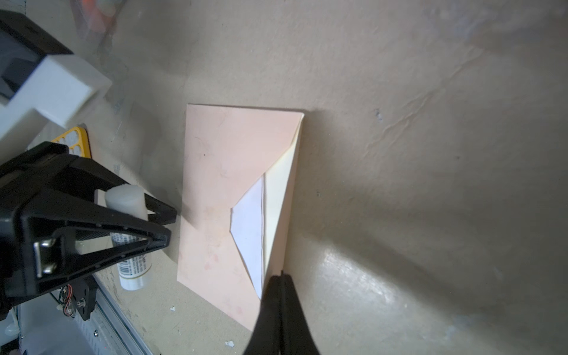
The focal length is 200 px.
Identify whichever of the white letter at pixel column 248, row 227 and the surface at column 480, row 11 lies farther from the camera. Probably the white letter at pixel column 248, row 227.
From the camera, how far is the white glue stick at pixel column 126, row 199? Depth: 14.6 cm.
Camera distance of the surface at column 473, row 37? I'd estimate 8.7 cm.
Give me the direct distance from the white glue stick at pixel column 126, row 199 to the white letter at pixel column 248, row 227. approx 9.1 cm
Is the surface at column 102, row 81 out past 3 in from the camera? Yes
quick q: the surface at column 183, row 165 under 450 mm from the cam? Yes
